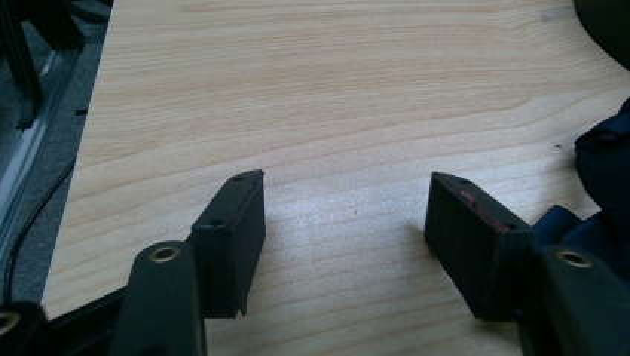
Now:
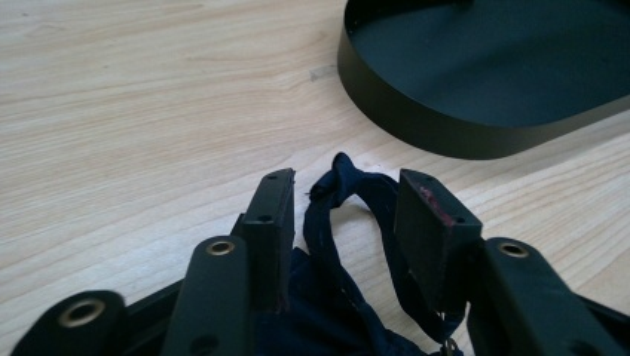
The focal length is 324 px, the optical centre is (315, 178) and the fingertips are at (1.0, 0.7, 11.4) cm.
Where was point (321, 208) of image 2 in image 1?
[612, 158]
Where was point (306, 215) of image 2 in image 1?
[582, 168]
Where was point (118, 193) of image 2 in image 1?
[329, 108]
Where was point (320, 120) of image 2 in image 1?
[561, 66]
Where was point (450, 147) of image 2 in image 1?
out of view
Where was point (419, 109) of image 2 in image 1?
out of view
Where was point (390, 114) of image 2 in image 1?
out of view
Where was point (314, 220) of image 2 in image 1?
[601, 171]
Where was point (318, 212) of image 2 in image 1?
[608, 163]
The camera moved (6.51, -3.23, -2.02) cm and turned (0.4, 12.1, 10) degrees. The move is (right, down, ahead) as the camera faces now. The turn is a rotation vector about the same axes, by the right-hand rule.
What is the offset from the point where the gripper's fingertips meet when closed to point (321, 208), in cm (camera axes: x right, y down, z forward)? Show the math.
In image 1: (612, 158)
Lens distortion: small
Without the rotation = (612, 158) rotated by (-0.4, -12.1, -10) degrees = (499, 125)
Parallax in x = 499 - 321 = 178 px
Pixels from centre = 499 - 315 = 184 px
Depth = (focal length · move right - pixels from centre · move ahead) / parallax = (324 · 6.51 - 184 · (-2.02)) / 178 = (2109.24 - (-371.68)) / 178 = 2480.92 / 178 = 13.9 cm
Right of the camera = (x - centre x) · depth / focal length = (321 - 315) · 13.9 / 324 = 0.3 cm
Down from the camera = (y - centre y) · depth / focal length = (208 - 178) · 13.9 / 324 = 1.3 cm
Offset = (right, down, depth) - fingertips = (0.3, 1.3, 13.9) - (1.0, 0.7, 11.4) = (-0.7, 0.6, 2.5) cm
Between the fingers? no
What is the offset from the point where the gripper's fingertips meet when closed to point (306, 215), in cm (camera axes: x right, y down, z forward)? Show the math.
In image 1: (582, 168)
Lens distortion: small
Without the rotation = (582, 168) rotated by (-0.4, -12.1, -10) degrees = (478, 137)
Parallax in x = 478 - 306 = 172 px
Pixels from centre = 478 - 315 = 163 px
Depth = (focal length · move right - pixels from centre · move ahead) / parallax = (324 · 6.51 - 163 · (-2.02)) / 172 = (2109.24 - (-329.26)) / 172 = 2438.5 / 172 = 14.2 cm
Right of the camera = (x - centre x) · depth / focal length = (306 - 315) · 14.2 / 324 = -0.4 cm
Down from the camera = (y - centre y) · depth / focal length = (215 - 178) · 14.2 / 324 = 1.6 cm
Offset = (right, down, depth) - fingertips = (-0.4, 1.6, 14.2) - (1.0, 0.7, 11.4) = (-1.4, 0.9, 2.8) cm
Between the fingers? no
